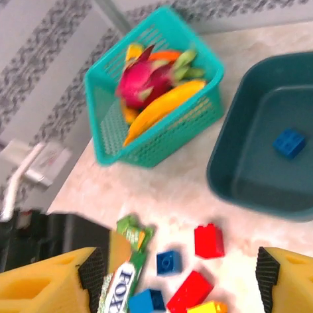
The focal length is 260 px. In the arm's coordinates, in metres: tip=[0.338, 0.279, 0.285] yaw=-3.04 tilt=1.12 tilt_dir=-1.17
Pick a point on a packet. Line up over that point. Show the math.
Packet: pixel (123, 285)
Spot straight below the gripper: (306, 309)
Offset right in the picture ≈ -0.254 m
Offset up in the picture ≈ 0.042 m
Picture right, in the arm's axes = (cos(yaw), sin(yaw)) = (cos(-3.04), sin(-3.04)) = (-0.995, -0.101)
Picture up, in the arm's axes = (-sin(yaw), cos(yaw)) = (0.101, -0.995)
Move = offset right × picture right + offset up × picture up = -0.254 × (-0.995, -0.101) + 0.042 × (0.101, -0.995) = (0.257, -0.016) m
Goal = tip + move = (0.338, 0.279) + (0.257, -0.016) = (0.595, 0.263) m
Distance to move = √(0.257² + (-0.016)²) = 0.257 m
Lined up before moving (within 0.02 m)? 0.257 ≥ 0.02, so no
